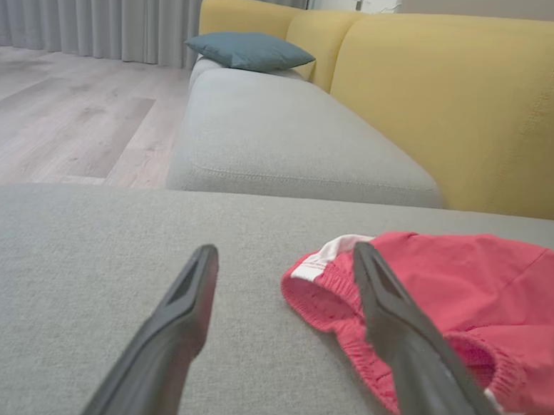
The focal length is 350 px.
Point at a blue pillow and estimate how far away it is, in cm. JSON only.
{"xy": [246, 50], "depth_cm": 155.5}
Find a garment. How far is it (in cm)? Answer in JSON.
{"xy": [519, 306], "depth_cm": 27.5}
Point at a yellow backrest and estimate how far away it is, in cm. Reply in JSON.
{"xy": [513, 100], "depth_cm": 63.2}
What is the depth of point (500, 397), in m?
0.18
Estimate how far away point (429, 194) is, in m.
0.73
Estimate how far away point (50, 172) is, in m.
1.18
